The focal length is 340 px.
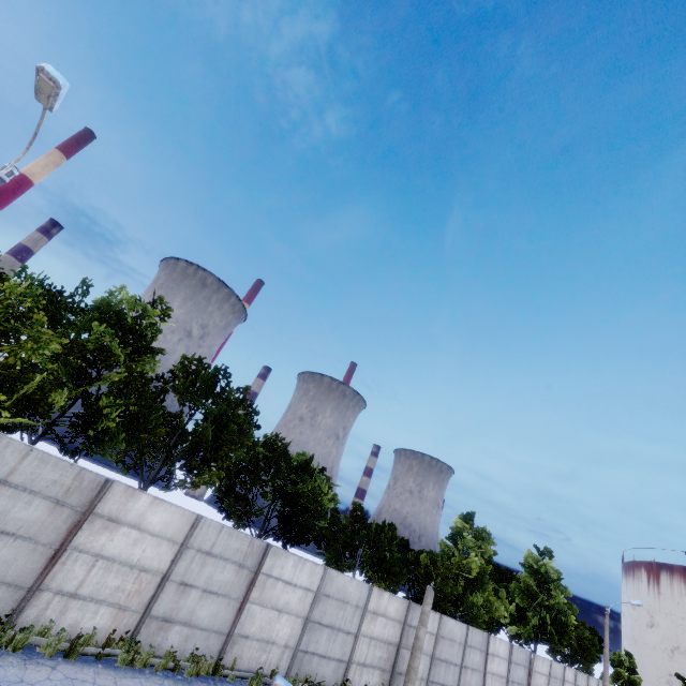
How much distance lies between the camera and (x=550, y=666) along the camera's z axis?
80.8 ft

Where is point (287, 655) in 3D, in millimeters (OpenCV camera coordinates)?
(-2033, 11508, 12633)

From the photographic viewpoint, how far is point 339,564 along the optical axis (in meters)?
21.3

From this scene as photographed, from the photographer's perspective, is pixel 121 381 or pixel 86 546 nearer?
pixel 86 546

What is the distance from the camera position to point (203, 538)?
11352 mm

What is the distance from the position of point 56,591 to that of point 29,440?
564 cm

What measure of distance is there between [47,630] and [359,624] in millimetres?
11386

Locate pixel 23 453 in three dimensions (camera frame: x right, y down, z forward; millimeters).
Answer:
(-8177, 2835, 8766)

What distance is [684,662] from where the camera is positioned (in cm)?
7244

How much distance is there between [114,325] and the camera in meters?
13.6

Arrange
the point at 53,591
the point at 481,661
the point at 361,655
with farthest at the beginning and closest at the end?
the point at 481,661 → the point at 361,655 → the point at 53,591

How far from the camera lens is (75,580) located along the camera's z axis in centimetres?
919

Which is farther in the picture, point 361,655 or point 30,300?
point 361,655

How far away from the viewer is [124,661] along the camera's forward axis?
8.99 m

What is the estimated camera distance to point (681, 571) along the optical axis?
79.9m

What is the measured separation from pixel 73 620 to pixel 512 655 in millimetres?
25776

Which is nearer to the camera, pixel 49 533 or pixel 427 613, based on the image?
pixel 49 533

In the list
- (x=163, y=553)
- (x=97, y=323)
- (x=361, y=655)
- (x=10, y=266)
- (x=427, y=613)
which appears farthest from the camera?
(x=10, y=266)

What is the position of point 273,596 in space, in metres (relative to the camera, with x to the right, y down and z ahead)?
(-2.54, 9.30, 12.59)

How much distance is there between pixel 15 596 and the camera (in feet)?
27.7

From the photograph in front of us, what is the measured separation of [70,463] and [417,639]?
53.1 feet

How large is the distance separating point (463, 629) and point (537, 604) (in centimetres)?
1650

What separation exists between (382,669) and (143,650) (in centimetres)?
1113
